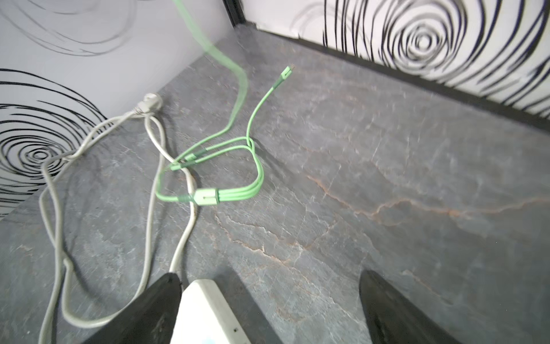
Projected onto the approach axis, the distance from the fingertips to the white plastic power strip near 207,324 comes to 2.9 centimetres.
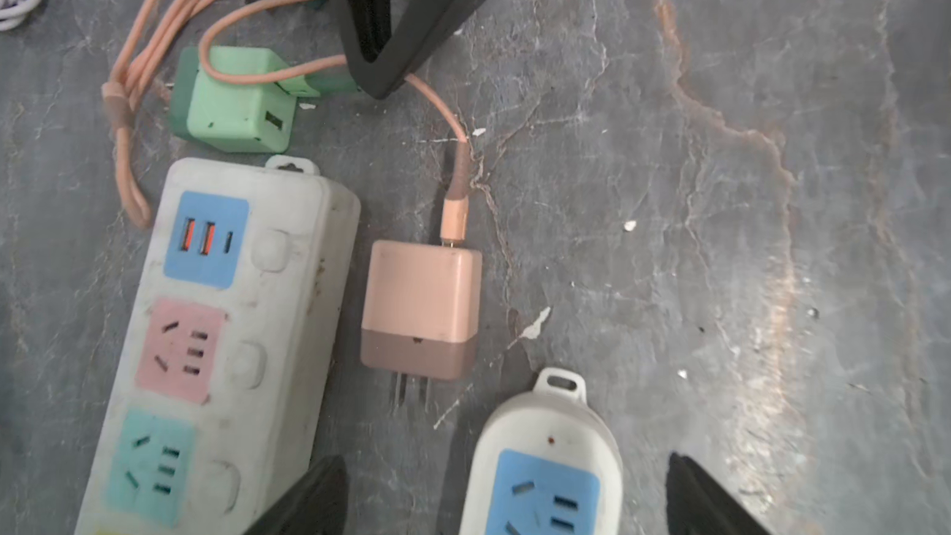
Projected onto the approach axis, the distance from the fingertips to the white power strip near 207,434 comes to 4.9 centimetres.
